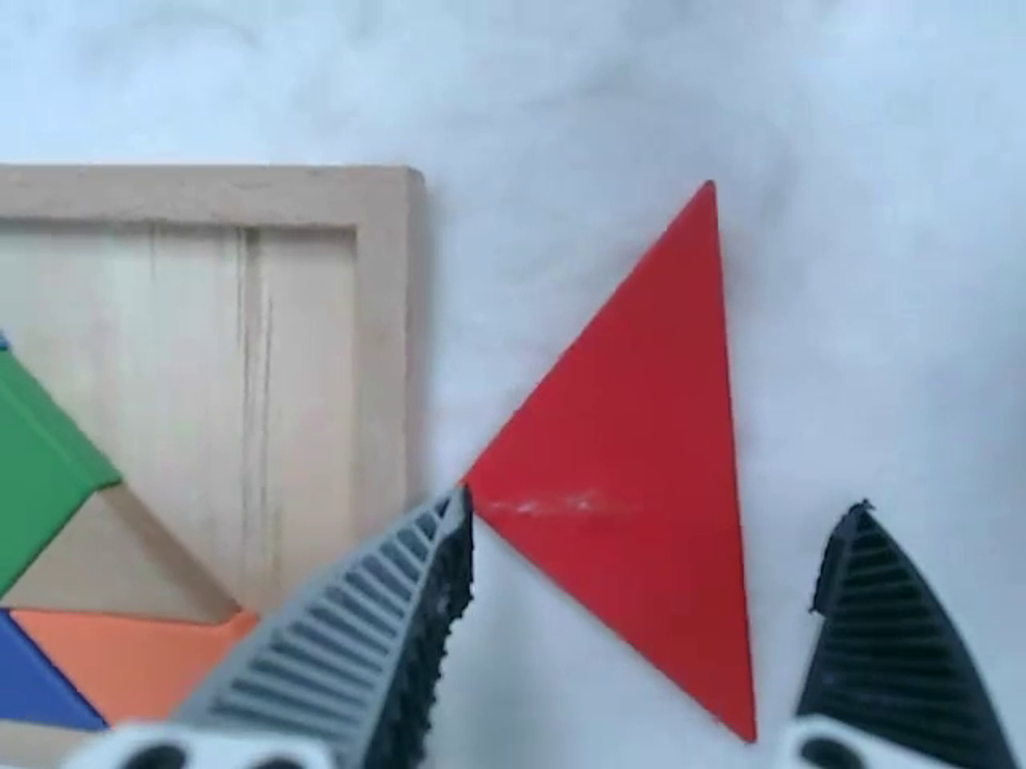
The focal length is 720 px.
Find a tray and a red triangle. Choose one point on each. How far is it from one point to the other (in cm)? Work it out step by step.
Tray: pixel (385, 321), depth ≈ 13.0 cm
Red triangle: pixel (640, 447), depth ≈ 12.1 cm
Difference across the image ≈ 4.9 cm
Depth difference = 13.0 - 12.1 = 0.9 cm
Total distance = √(difference across the image² + depth difference²) = √(4.9² + 0.9²) = 5.0 cm
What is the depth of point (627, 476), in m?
0.122
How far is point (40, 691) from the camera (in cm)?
14.7
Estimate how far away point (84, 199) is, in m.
0.135
